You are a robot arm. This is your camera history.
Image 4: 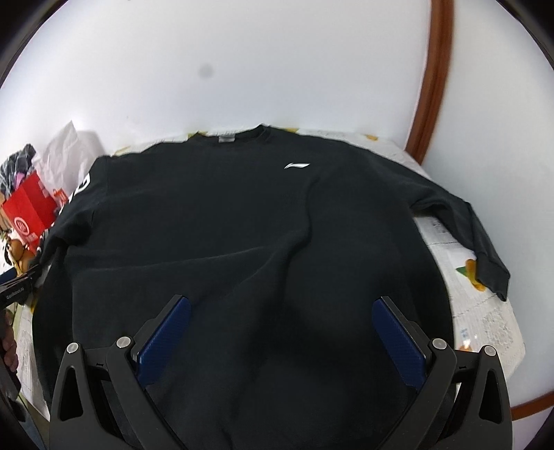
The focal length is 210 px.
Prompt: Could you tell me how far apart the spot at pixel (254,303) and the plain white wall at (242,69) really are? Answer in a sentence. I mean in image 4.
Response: It comes to 0.516 m.

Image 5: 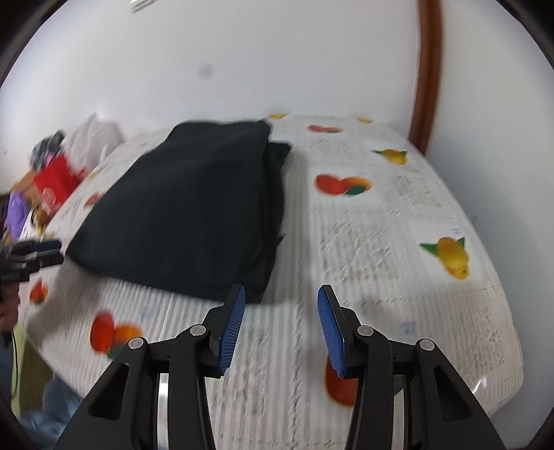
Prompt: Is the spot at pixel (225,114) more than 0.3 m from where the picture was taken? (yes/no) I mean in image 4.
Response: Yes.

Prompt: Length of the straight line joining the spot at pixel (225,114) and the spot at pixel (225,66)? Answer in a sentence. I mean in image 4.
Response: It's about 0.135 m.

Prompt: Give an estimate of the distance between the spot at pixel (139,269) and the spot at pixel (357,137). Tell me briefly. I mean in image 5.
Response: 0.467 m or so.

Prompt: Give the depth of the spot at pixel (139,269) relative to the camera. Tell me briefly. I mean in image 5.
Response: Roughly 0.179 m from the viewpoint.

